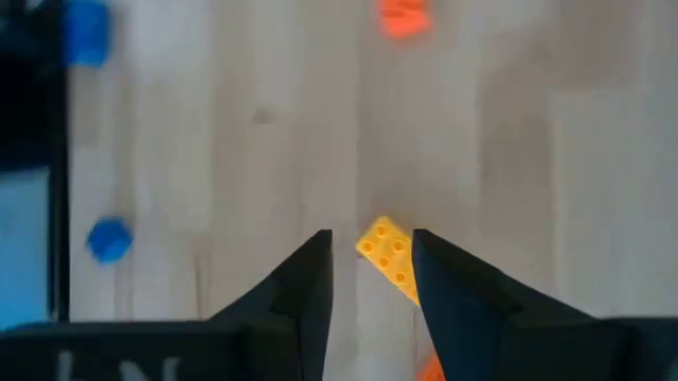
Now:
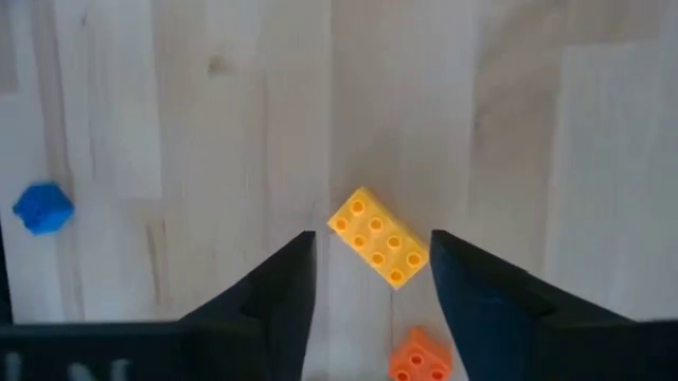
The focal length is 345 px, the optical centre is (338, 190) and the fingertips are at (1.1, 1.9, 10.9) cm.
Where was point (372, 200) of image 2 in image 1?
[393, 225]
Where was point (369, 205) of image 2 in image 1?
[391, 229]
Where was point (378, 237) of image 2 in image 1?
[400, 257]
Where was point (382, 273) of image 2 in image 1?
[405, 291]
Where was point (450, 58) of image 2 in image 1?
[456, 105]
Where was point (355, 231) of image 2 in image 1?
[380, 252]
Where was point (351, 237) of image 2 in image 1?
[376, 258]
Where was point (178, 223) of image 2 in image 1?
[222, 252]
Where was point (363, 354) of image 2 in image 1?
[391, 367]
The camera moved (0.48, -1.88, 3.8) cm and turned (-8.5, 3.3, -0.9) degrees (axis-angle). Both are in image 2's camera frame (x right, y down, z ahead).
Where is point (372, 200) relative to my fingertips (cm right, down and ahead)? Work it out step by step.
Match in image 1: (393, 225)
Lens distortion: small
With the camera's turn undone = (393, 225) rotated by (8.5, -3.3, 0.9) degrees = (372, 174)
Disparity in y = 174 - 200 = -26 px
Pixels from centre = 174 - 190 = -16 px
Depth = (focal length * move down - pixels from centre * move ahead) / disparity = (345 * (-1.88) - (-16) * 3.8) / (-26) = (-648.6 - (-60.8)) / (-26) = -587.8 / (-26) = 22.6 cm
Right of the camera = (x - centre x) * depth / focal length = (372 - 338) * 22.6 / 345 = 2.2 cm
Down from the camera = (y - centre y) * depth / focal length = (200 - 190) * 22.6 / 345 = 0.7 cm
From the fingertips = (right, down, depth) - fingertips = (2.2, 0.7, 22.6) - (1.1, 1.9, 10.9) = (1.1, -1.2, 11.7) cm
Between the fingers? no
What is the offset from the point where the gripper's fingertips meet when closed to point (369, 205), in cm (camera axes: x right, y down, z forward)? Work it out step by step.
Match in image 1: (391, 229)
Lens distortion: small
With the camera's turn undone = (391, 229) rotated by (8.5, -3.3, 0.9) degrees = (370, 178)
Disparity in y = 178 - 205 = -27 px
Pixels from centre = 178 - 190 = -12 px
Depth = (focal length * move down - pixels from centre * move ahead) / disparity = (345 * (-1.88) - (-12) * 3.8) / (-27) = (-648.6 - (-45.6)) / (-27) = -603 / (-27) = 22.3 cm
Right of the camera = (x - centre x) * depth / focal length = (369 - 338) * 22.3 / 345 = 2.0 cm
Down from the camera = (y - centre y) * depth / focal length = (205 - 190) * 22.3 / 345 = 1.0 cm
From the fingertips = (right, down, depth) - fingertips = (2.0, 1.0, 22.3) - (1.1, 1.9, 10.9) = (0.9, -0.9, 11.4) cm
Between the fingers? no
